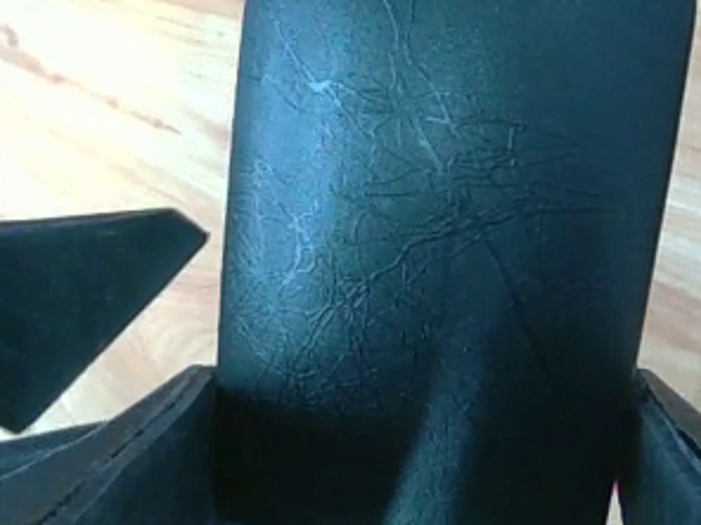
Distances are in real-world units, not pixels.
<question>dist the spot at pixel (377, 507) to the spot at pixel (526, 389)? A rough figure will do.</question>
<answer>25 mm</answer>
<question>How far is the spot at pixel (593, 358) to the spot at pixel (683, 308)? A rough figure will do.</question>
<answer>116 mm</answer>
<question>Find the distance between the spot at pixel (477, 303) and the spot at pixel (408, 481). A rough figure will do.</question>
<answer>25 mm</answer>
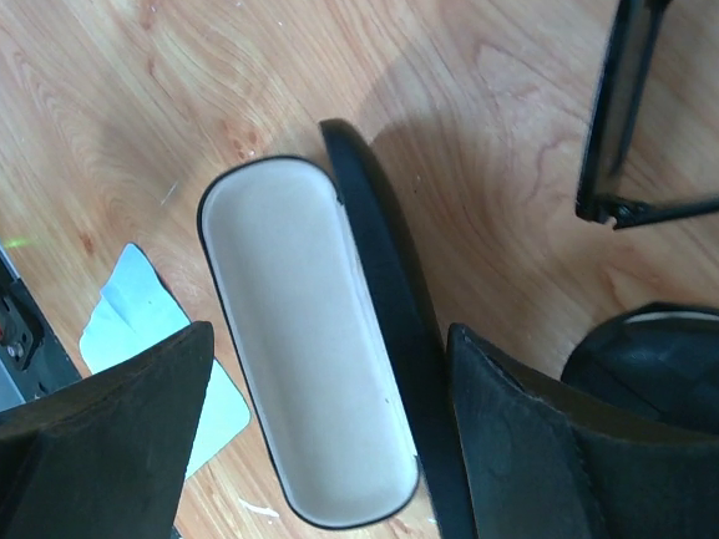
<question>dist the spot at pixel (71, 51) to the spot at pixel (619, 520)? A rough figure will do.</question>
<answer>343 mm</answer>
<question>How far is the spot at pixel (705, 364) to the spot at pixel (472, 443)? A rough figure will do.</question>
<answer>60 mm</answer>
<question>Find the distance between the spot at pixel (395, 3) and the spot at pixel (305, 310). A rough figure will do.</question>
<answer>120 mm</answer>
